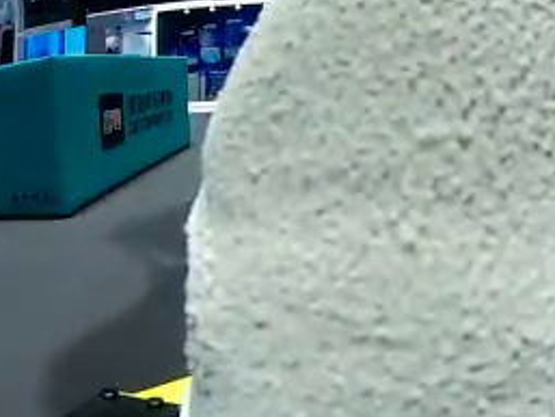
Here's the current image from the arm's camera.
Work out how far point x=76, y=178 is from point x=113, y=370. In inches, please.
Answer: Around 10.6 in, point to point.
At what distance from the camera does point x=191, y=193 appear, in inches?
Answer: Depth: 17.7 in.
Depth estimate for point x=76, y=178, please. In inches, please.
Answer: Roughly 15.9 in from the viewpoint.
please estimate depth for point x=370, y=199
In inches, please.
Answer: Approximately 1.9 in.
how far point x=152, y=323 from point x=370, y=199
In inches, please.
Answer: It's about 7.6 in.
